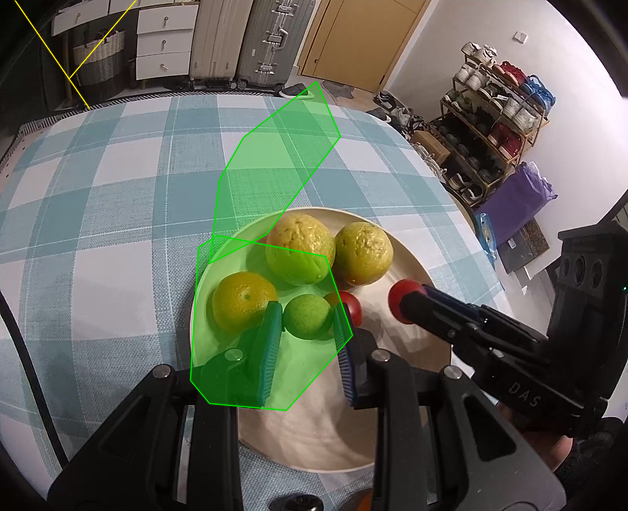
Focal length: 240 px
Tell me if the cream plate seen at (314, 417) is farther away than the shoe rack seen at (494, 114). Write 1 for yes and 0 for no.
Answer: 0
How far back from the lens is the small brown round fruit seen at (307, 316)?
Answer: The depth is 116 mm.
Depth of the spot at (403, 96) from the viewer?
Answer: Close to 1900 mm.
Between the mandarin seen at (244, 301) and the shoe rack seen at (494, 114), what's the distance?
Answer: Around 1774 mm, point to point.
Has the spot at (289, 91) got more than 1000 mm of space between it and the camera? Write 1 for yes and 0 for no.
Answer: 1
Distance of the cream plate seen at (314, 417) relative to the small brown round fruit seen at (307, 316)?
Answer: Somewhere around 79 mm.
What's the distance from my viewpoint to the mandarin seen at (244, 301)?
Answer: Roughly 129 mm from the viewpoint.
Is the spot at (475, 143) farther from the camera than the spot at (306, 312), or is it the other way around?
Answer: The more distant is the spot at (475, 143).
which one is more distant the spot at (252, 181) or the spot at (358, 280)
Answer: The spot at (252, 181), I'd say.
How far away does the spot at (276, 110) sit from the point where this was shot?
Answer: Its depth is about 325 mm.
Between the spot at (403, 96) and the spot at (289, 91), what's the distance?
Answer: About 1294 mm, straight-line.
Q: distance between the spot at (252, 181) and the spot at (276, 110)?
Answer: approx 171 mm
